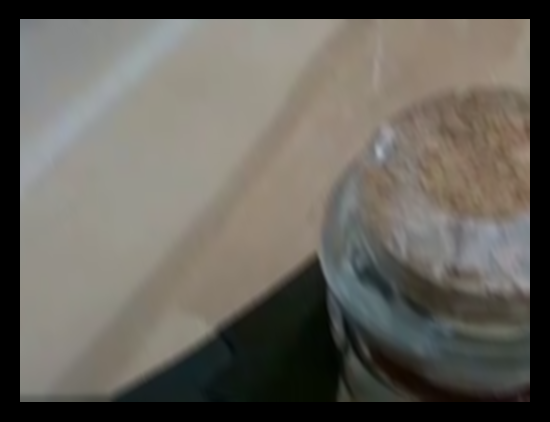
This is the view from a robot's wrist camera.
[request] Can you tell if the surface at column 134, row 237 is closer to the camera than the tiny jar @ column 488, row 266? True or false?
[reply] false
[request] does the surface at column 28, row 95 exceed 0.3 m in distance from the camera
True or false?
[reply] false
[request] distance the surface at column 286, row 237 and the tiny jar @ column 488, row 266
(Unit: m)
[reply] Somewhere around 0.079 m.
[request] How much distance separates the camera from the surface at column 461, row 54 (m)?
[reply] Somewhere near 0.175 m.
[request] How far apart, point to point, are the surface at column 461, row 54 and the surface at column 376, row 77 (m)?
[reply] Close to 0.028 m.
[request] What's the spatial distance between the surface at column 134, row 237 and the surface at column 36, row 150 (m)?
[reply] That's roughly 0.037 m.
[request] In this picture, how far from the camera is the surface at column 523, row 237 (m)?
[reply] 0.063 m.
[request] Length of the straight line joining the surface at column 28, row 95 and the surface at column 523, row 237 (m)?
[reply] I get 0.143 m.
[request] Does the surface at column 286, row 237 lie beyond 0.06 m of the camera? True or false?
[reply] true
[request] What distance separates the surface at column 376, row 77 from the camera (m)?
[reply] Approximately 0.170 m.
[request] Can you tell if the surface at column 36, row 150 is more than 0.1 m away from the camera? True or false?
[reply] true
